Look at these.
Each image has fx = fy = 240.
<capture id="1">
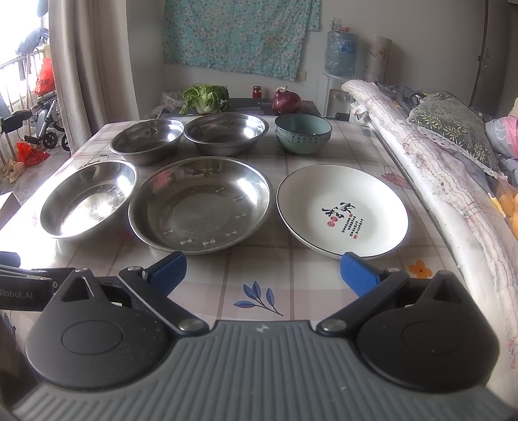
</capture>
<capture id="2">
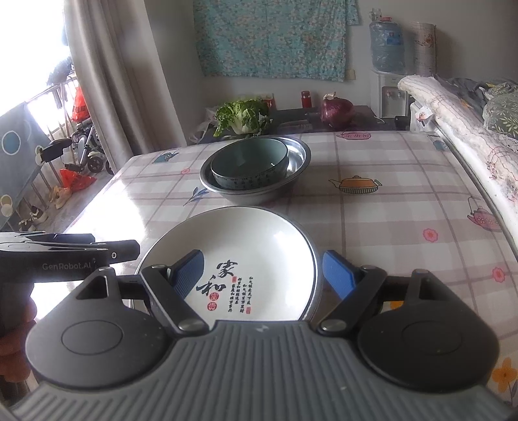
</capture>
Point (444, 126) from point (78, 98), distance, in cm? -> 236.9
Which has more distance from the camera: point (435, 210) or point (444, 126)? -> point (444, 126)
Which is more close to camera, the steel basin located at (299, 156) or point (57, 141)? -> steel basin located at (299, 156)
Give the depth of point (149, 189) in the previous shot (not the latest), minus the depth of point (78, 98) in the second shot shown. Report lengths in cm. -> -116.9
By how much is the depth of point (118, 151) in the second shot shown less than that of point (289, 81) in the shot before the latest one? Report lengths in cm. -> 55.9
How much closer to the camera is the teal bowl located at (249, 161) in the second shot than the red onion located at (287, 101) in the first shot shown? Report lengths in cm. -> 33.9
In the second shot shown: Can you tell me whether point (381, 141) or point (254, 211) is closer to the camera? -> point (254, 211)
